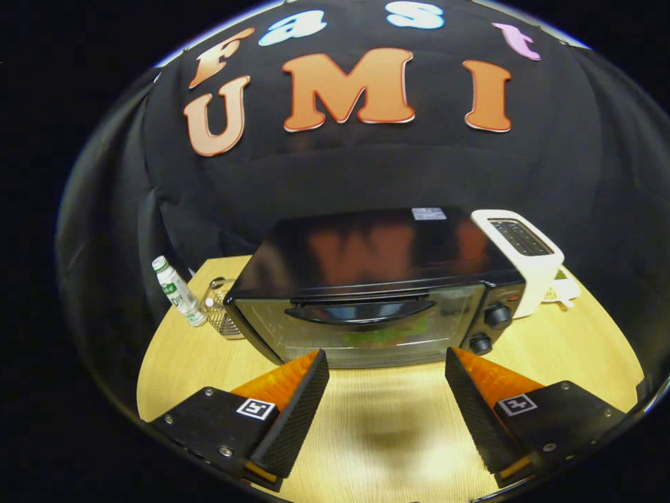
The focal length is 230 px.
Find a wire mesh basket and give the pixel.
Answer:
[218,312]

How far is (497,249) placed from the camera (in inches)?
8.72

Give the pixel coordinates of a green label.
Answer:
(177,290)

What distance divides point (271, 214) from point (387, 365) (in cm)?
60.0

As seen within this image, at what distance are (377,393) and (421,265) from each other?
0.224 metres

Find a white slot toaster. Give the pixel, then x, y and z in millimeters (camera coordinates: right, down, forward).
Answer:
[523,258], at (269, 9, 250)

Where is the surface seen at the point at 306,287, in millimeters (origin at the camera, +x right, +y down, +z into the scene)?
(-28, 39, 218)

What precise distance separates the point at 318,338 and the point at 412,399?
0.564 feet

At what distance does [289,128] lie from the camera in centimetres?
54.0

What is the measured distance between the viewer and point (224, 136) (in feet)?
1.852

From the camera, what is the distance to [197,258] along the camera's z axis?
2.897 feet

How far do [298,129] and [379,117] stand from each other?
21.8cm

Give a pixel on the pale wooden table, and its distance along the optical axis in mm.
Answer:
(557, 356), 208 mm

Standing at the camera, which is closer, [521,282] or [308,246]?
[521,282]

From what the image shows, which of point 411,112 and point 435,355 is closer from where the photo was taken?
point 435,355

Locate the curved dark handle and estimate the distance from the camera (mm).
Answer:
(359, 311), 193 mm

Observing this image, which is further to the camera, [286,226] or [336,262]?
[286,226]

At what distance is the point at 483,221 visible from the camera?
361mm

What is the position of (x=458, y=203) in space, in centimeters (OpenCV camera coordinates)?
(36.5, -17.2, 60.4)

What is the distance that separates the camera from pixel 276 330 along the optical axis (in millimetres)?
247

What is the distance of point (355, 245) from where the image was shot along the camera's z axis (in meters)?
0.276

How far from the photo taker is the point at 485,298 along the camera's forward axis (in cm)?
18.2
